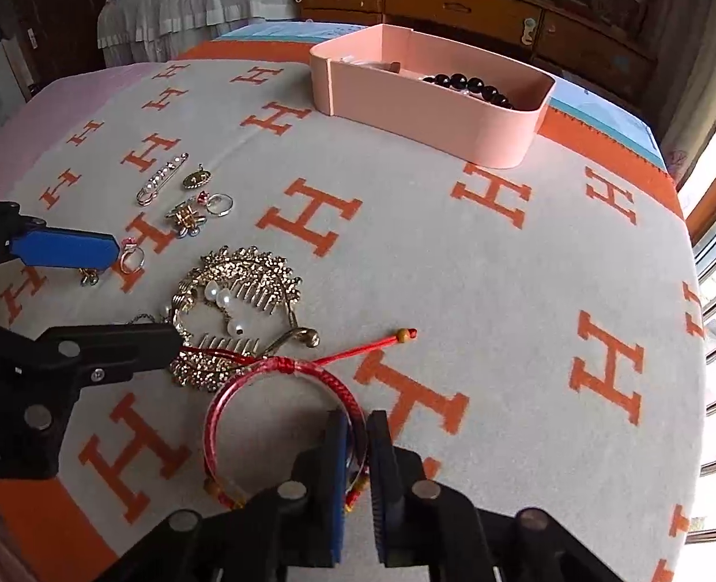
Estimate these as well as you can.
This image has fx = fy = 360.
the point at (200, 532)-the point at (293, 411) closer to camera: point at (200, 532)
pink tray position in the image: (430, 111)
distance from camera to the comb near (234, 301) (cm): 15.6
depth at the point at (230, 43) (cm): 41.2
